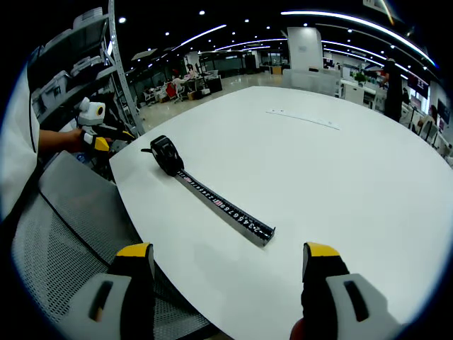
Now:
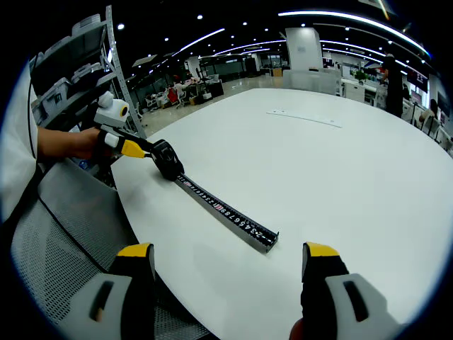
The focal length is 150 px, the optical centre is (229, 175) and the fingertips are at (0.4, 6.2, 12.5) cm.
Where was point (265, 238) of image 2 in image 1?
[262, 233]
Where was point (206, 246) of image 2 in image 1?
[206, 240]
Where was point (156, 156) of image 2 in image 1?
[156, 151]
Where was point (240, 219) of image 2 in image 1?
[238, 215]
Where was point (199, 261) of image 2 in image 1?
[199, 254]
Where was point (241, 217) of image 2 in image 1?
[239, 213]
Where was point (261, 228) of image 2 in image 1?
[259, 223]
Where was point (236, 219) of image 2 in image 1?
[235, 215]
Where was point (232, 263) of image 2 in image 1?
[231, 256]
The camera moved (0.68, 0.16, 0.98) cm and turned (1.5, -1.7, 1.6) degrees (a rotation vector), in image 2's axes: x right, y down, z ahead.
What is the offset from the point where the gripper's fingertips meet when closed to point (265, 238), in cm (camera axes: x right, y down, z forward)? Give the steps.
In image 1: (262, 233)
Lens distortion: small
Without the rotation = (262, 233) rotated by (-1.5, 1.7, -1.6) degrees = (269, 237)
Shift in x = 269 − 265 = 4 px, too small to triangulate
Depth by eye ≈ 17.2 cm
Right of the camera ≈ 4.5 cm
Down from the camera ≈ 7.9 cm
Offset = (right, down, depth) − fingertips = (4.5, 7.9, 17.2) − (0.4, 6.2, 12.5) = (4.1, 1.7, 4.7) cm
Between the fingers? no
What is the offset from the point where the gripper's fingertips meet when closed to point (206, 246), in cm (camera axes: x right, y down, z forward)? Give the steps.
In image 1: (206, 240)
Lens distortion: small
Without the rotation = (206, 240) rotated by (-1.5, 1.7, -1.6) degrees = (212, 245)
Shift in x = 212 − 206 = 6 px, too small to triangulate
Depth by eye ≈ 19.3 cm
Right of the camera ≈ -3.2 cm
Down from the camera ≈ 10.1 cm
Offset = (right, down, depth) − fingertips = (-3.2, 10.1, 19.3) − (0.4, 6.2, 12.5) = (-3.6, 3.9, 6.8) cm
Between the fingers? no
